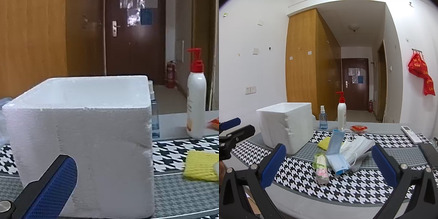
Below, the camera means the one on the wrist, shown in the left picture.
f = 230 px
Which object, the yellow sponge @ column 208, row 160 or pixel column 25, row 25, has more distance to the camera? Pixel column 25, row 25 is the farther one.
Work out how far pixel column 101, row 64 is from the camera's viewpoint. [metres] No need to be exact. Maybe 3.51m.
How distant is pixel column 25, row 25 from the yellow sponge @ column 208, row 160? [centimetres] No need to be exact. Roughly 143cm.
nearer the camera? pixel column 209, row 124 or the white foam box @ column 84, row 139 Pretty sure it's the white foam box @ column 84, row 139.
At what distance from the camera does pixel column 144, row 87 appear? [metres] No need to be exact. Its depth is about 0.31m.
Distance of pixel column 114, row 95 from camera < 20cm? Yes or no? No
